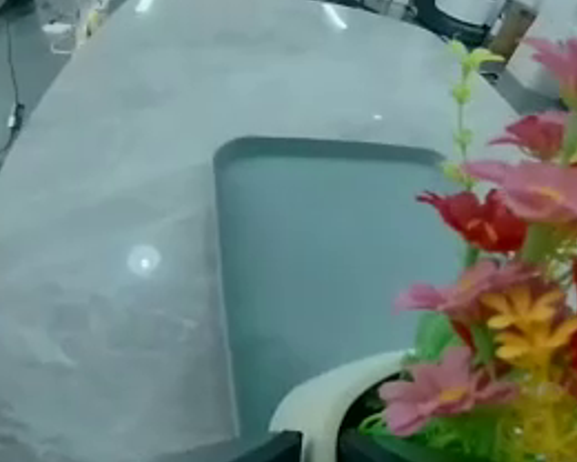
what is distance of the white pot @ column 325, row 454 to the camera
about 3.1 inches
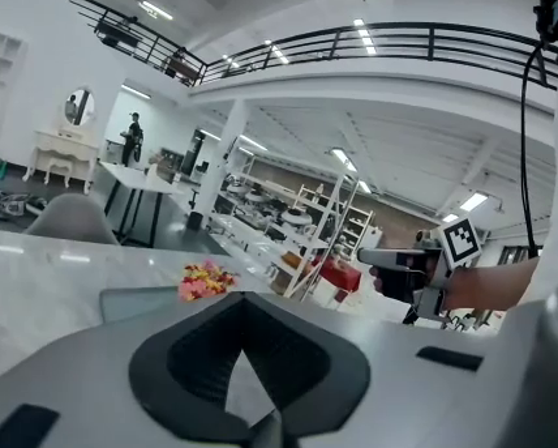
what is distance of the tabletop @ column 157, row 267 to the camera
about 24.3 inches
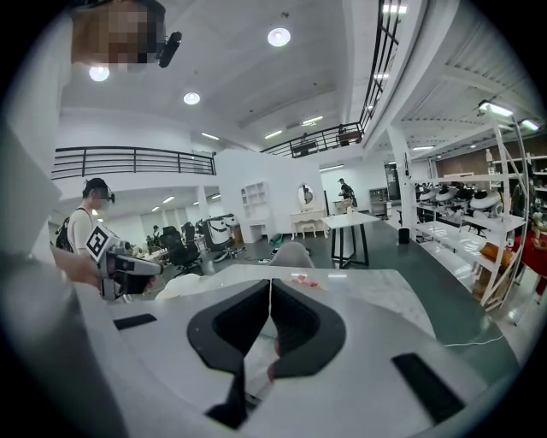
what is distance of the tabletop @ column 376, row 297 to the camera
about 15.6 inches
